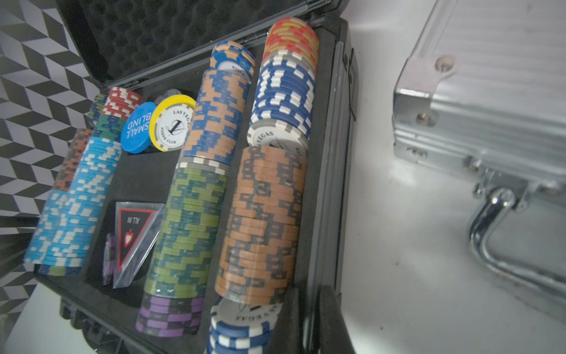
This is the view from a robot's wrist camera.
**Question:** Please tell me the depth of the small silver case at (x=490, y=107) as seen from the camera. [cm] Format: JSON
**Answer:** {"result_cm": 7.3}

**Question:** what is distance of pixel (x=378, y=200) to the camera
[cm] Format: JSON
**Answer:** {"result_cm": 13.5}

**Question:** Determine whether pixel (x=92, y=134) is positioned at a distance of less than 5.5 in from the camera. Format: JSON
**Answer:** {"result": false}

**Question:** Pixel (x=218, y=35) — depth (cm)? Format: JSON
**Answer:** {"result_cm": 19.3}

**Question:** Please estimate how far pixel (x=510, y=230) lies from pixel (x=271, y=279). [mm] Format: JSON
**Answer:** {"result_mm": 123}

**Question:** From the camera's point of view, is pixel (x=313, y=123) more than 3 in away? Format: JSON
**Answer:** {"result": true}

